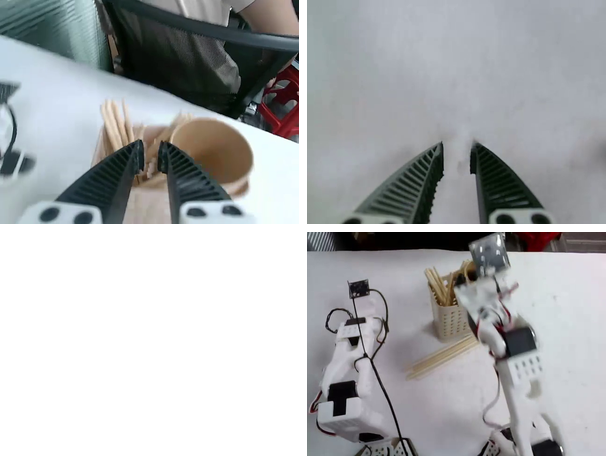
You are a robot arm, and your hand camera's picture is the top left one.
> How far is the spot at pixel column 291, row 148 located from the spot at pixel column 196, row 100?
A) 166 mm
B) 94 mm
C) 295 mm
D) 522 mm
C)
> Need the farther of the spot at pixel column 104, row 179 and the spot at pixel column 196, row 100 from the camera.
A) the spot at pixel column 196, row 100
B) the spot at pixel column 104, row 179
A)
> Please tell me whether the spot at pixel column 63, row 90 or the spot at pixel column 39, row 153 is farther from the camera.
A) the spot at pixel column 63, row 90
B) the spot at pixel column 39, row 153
A)
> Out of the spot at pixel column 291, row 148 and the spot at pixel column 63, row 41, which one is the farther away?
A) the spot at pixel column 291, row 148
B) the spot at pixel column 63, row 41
B)
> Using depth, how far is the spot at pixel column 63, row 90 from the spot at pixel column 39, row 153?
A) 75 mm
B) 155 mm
B)
